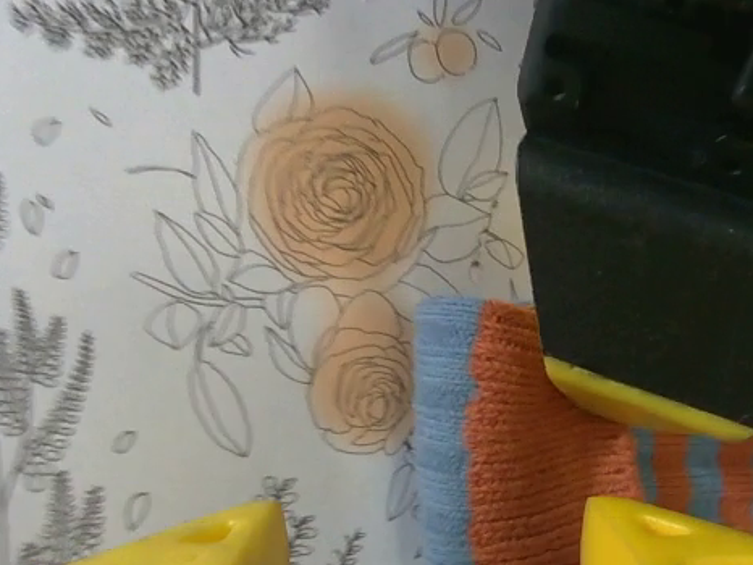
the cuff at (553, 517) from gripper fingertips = 0.04 m
